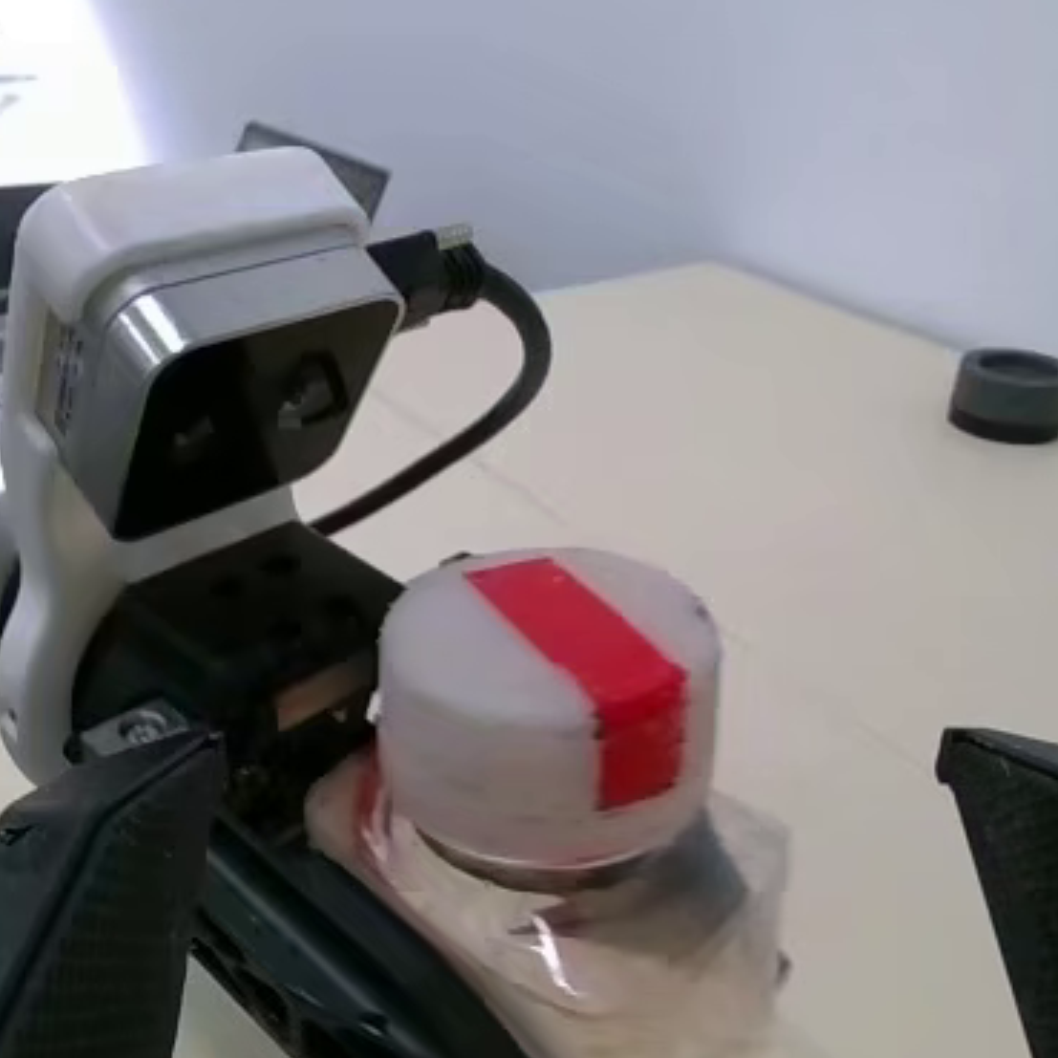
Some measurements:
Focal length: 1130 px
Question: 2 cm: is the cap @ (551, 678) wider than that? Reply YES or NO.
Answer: YES.

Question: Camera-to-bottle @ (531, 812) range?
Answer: 11.5 cm.

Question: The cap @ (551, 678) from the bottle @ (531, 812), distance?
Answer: 1.4 cm.

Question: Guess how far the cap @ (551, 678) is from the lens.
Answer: 11.2 cm.

